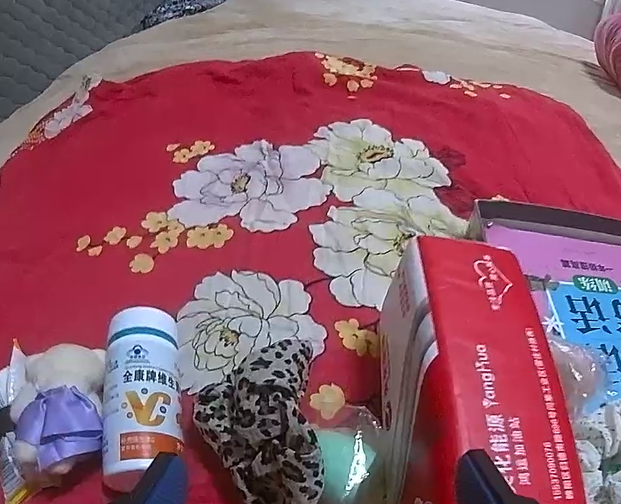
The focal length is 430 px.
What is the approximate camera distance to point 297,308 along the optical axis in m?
0.30

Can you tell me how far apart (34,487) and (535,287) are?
39.7 centimetres

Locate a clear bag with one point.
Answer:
(353, 468)

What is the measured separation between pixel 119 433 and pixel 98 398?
0.05 metres

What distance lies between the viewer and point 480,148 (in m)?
0.49

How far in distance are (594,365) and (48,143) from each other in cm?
71.0

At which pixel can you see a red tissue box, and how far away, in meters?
(475,412), 0.155 meters

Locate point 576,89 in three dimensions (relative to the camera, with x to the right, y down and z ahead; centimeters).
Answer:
(56.9, -39.6, 76.5)

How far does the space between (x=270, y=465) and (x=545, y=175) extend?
0.45m

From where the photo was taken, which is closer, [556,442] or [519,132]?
[556,442]

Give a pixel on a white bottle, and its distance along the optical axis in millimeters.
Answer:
(142,392), 215 millimeters

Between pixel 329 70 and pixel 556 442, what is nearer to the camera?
pixel 556 442

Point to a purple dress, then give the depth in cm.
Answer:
(57, 405), 20.0 cm

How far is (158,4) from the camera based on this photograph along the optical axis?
1.27 m

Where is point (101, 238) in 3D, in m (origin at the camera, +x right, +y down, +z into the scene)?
(-0.197, -0.020, 0.372)

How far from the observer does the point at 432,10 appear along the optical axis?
1221 mm

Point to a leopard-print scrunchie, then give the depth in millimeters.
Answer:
(262, 433), 183 millimeters

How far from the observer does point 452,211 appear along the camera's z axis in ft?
1.30

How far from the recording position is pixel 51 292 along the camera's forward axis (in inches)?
12.63

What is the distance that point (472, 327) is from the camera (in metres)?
0.19

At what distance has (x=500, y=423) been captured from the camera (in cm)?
15.2

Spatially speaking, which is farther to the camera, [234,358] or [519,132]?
[519,132]
